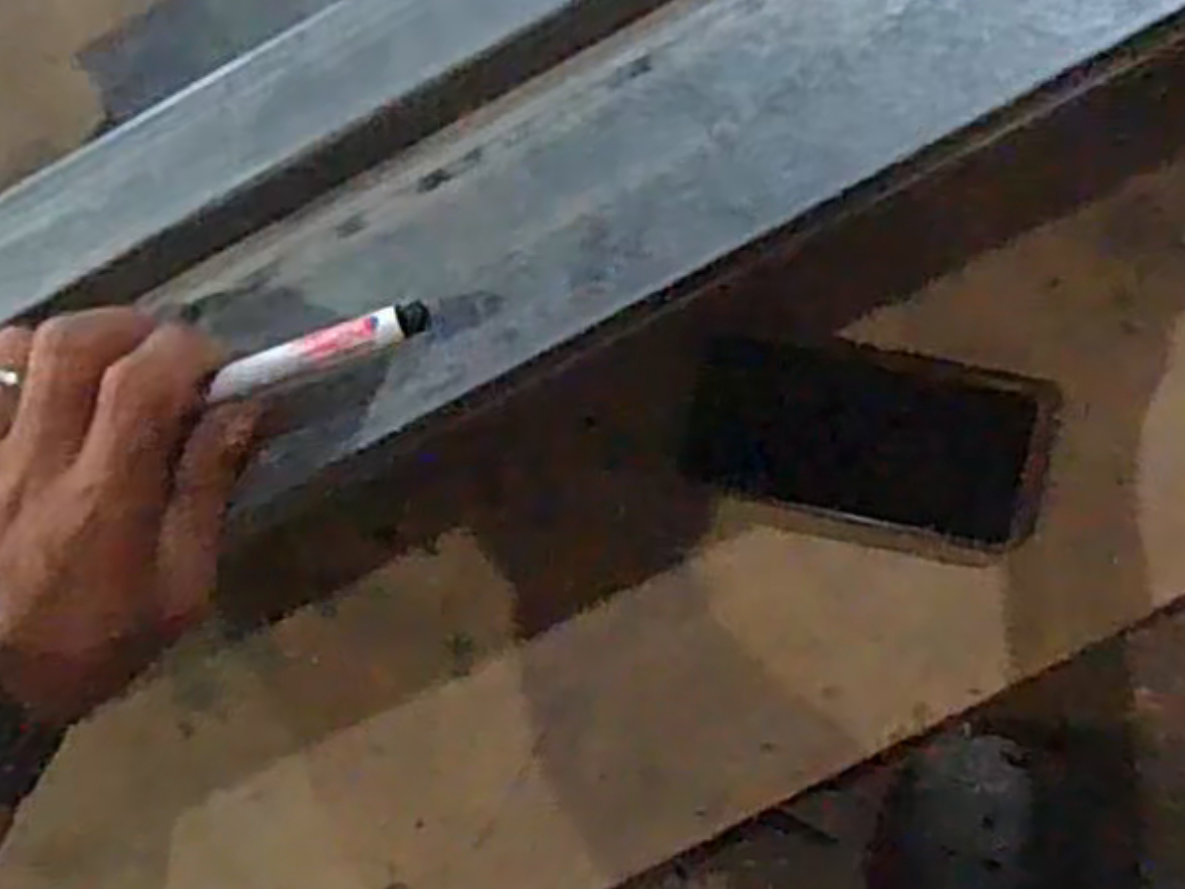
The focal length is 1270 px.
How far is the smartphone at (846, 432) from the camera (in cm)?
60.2
